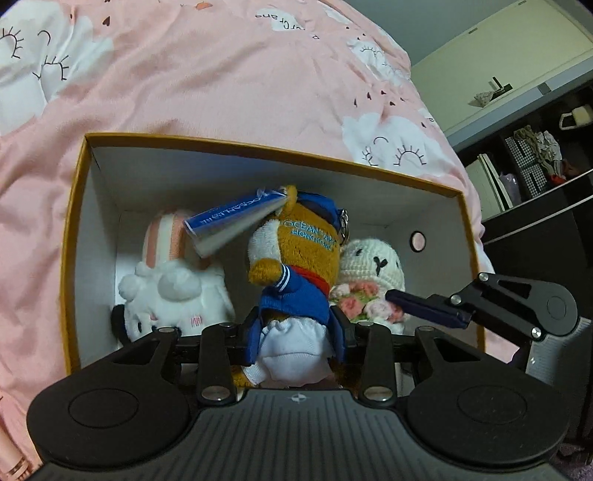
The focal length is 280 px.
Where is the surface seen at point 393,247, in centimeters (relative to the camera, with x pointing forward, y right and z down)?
(31.2, 11.0, -0.2)

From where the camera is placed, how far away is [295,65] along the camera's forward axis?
0.295 m

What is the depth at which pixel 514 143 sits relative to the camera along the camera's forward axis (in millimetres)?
1455

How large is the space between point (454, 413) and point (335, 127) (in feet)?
1.098

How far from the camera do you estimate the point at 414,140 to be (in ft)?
1.326

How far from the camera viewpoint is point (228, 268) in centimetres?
22.1

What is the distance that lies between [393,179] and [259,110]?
0.517 feet

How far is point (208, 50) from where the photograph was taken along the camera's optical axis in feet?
0.742

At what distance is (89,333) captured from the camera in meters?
0.111

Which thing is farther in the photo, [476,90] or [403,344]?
[476,90]

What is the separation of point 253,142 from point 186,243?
0.131m

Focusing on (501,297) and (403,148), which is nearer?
(501,297)

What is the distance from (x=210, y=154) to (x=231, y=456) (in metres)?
0.140

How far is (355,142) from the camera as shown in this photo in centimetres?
35.2

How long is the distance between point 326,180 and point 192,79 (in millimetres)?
172

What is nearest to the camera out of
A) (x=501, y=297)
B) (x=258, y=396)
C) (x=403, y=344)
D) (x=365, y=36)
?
(x=258, y=396)

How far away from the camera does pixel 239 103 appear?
0.245 meters

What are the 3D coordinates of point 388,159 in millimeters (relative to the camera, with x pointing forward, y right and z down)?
(401, 138, -139)

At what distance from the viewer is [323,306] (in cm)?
13.2

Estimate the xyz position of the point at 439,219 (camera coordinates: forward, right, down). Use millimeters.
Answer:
(251, 140, -30)

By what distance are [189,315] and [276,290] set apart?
57 millimetres

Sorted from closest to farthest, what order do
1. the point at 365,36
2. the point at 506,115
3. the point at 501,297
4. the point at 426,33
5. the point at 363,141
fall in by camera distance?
the point at 501,297, the point at 363,141, the point at 365,36, the point at 506,115, the point at 426,33

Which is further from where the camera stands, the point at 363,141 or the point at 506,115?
the point at 506,115
